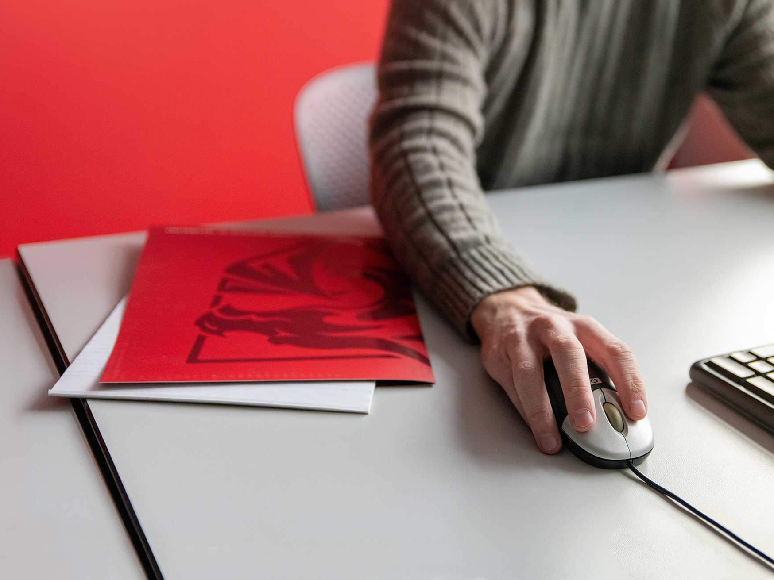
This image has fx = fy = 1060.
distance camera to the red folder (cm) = 85.5
